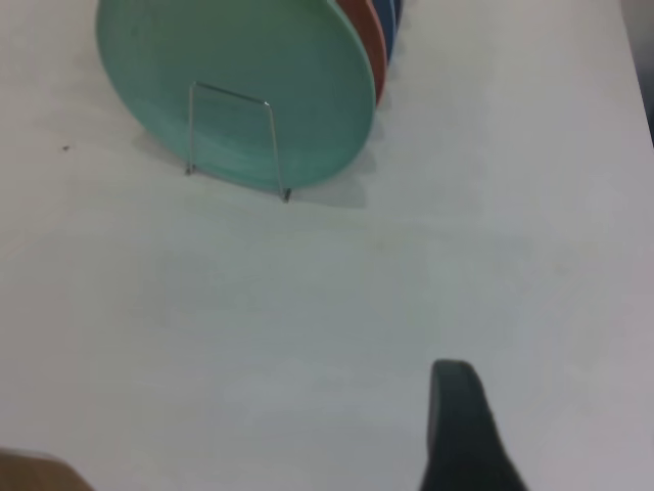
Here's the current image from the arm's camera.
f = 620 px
Q: Is the spot at pixel (104, 447) nearer the camera than the spot at pixel (593, 278), or is it the reverse? Format: JSON
A: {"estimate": "spot at pixel (104, 447)"}
Q: So is the spot at pixel (166, 315) further from the camera than 670 millimetres, would you say? Format: JSON
A: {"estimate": false}
Q: Distance of the spot at pixel (311, 250) from the lens? In mm, please. Format: JSON
A: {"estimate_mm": 491}
Q: Give me the range from the camera to the spot at pixel (212, 293). In mm, please. Format: JSON
A: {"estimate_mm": 464}
Q: What's the distance to the spot at pixel (252, 182) from the camera position? In mm, please. Format: JSON
A: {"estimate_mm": 516}
